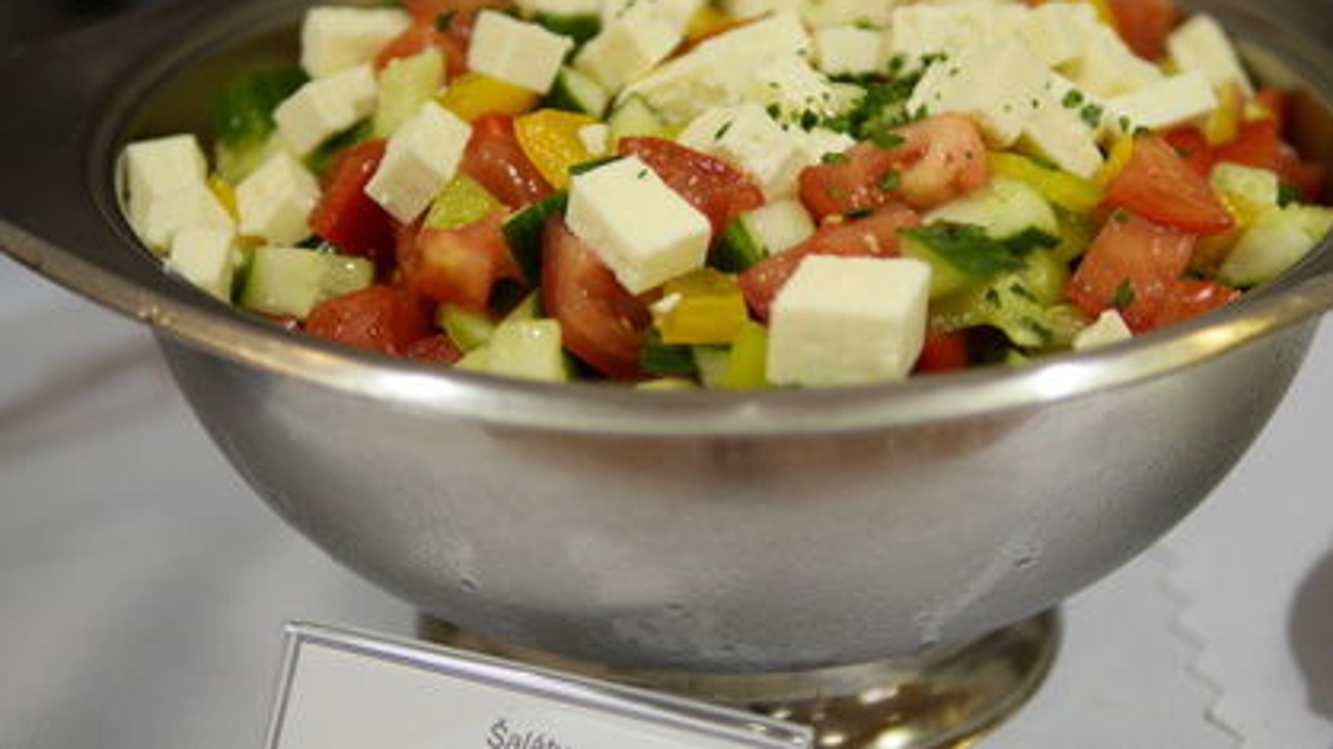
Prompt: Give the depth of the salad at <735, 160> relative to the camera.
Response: 20.3 in

